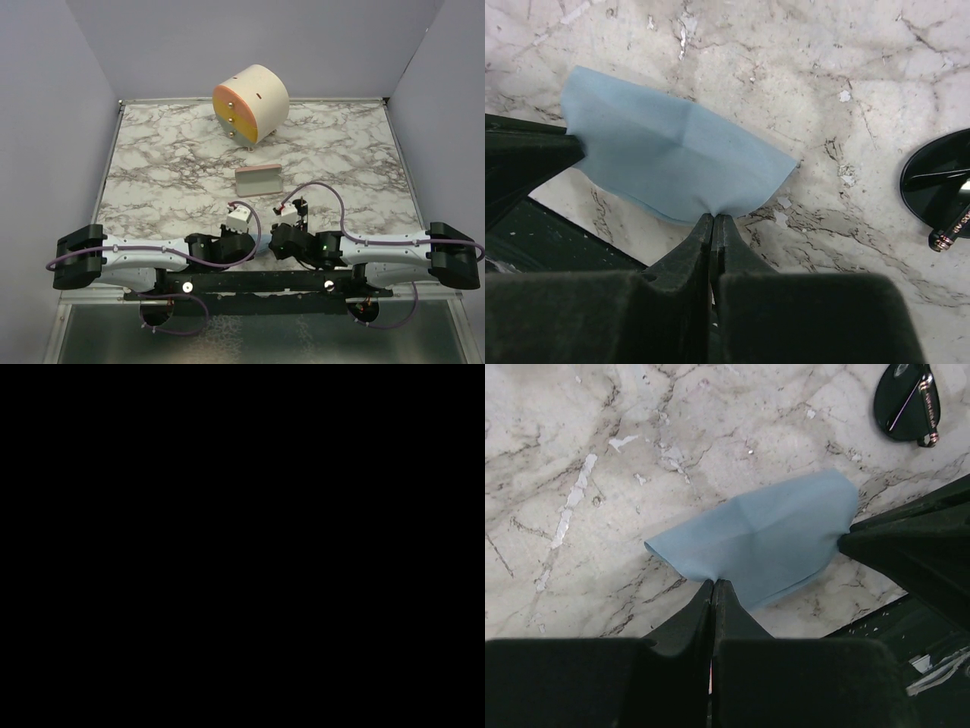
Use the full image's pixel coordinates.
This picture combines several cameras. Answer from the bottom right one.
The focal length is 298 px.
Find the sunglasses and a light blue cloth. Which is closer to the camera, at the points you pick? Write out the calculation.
Sunglasses: at (907, 402), depth ~ 21.0 cm
Light blue cloth: at (765, 535), depth ~ 16.5 cm
Compare the depths: 16.5 < 21.0
Closer to the camera: light blue cloth
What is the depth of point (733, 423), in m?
0.198
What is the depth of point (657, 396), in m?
0.189
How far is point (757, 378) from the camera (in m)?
0.200
